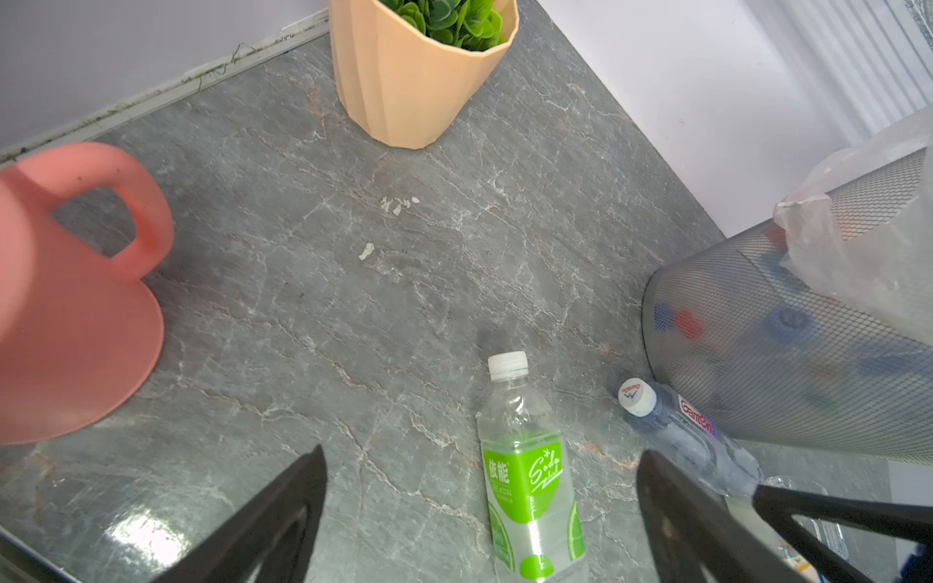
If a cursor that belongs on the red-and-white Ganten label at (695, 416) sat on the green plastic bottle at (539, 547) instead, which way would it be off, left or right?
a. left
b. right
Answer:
a
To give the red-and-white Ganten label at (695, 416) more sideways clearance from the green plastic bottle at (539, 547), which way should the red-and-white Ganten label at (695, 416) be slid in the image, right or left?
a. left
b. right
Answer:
b
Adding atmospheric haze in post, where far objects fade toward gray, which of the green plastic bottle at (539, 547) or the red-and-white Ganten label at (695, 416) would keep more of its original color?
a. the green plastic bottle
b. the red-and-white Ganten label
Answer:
a
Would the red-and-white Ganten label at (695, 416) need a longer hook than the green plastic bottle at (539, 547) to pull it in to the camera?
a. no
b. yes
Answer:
b
